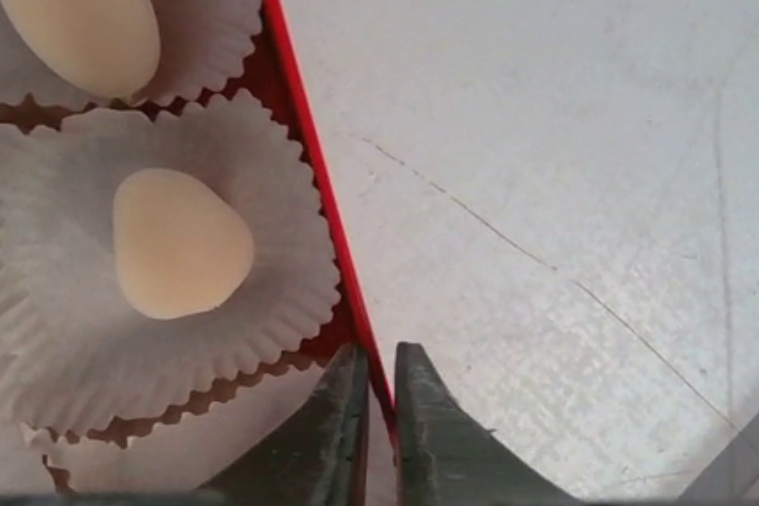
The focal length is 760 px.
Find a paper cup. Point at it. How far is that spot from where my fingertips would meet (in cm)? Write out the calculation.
Where the fingertips would meet: pixel (376, 355), depth ≈ 14.9 cm
Paper cup: pixel (78, 361), depth ≈ 18.0 cm
Forward = object depth - fingertip depth = 18.0 - 14.9 = 3.1 cm
Right of the fingertips ≈ -7.1 cm
Down from the fingertips ≈ 0.5 cm
Straight-line distance = sqrt(forward^2 + right^2 + down^2) = sqrt(3.1^2 + (-7.1)^2 + 0.5^2) = 7.8 cm
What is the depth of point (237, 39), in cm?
17.7
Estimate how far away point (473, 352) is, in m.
0.218
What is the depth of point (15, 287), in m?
0.175
